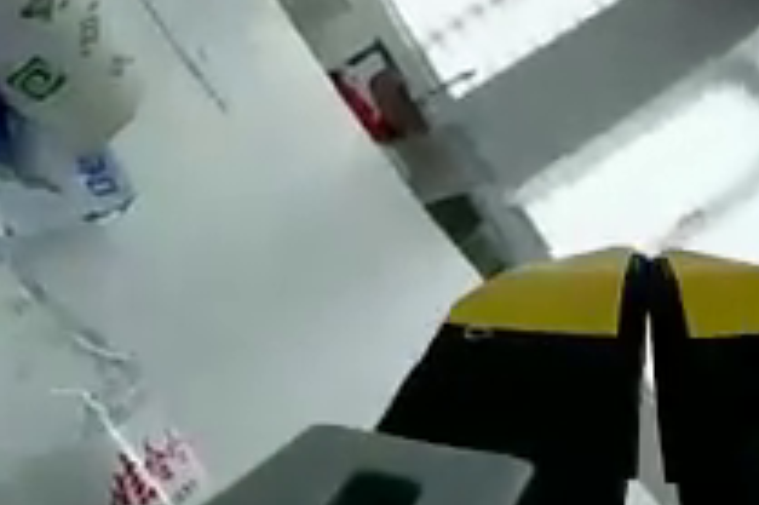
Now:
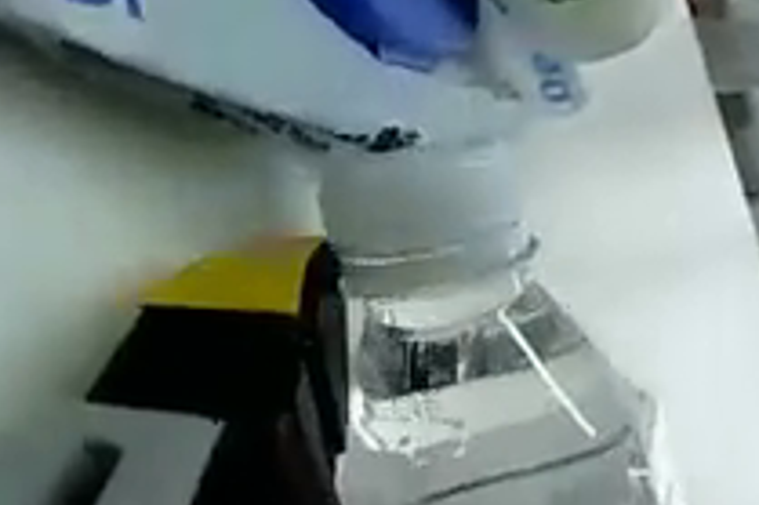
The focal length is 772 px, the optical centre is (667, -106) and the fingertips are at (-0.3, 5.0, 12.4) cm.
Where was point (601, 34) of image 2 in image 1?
[93, 120]
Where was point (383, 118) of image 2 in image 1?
out of view
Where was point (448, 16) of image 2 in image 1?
out of view
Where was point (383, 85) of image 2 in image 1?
out of view
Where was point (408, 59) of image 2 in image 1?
out of view
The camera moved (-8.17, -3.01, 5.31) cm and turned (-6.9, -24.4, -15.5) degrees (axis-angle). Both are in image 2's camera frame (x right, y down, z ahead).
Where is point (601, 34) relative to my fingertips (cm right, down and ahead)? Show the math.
Match in image 1: (93, 120)
Lens distortion: too large to triangulate
Depth: about 20.3 cm
Right of the camera = (x - centre x) * depth / focal length = (601 - 667) * 20.3 / 772 = -1.7 cm
Down from the camera = (y - centre y) * depth / focal length = (34 - (-106)) * 20.3 / 772 = 3.7 cm
From the fingertips = (right, down, depth) - fingertips = (-1.7, 3.7, 20.3) - (-0.3, 5.0, 12.4) = (-1.4, -1.3, 7.9) cm
Between the fingers? no
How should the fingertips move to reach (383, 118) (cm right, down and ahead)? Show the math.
Match in image 1: out of view, so can't triangulate
Depth: about 13.0 cm
Right of the camera: about -5.2 cm
Down from the camera: about 4.1 cm
From the fingertips = (right, down, depth) - fingertips = (-5.2, 4.1, 13.0) - (-0.3, 5.0, 12.4) = (-4.9, -0.9, 0.6) cm
Between the fingers? maybe
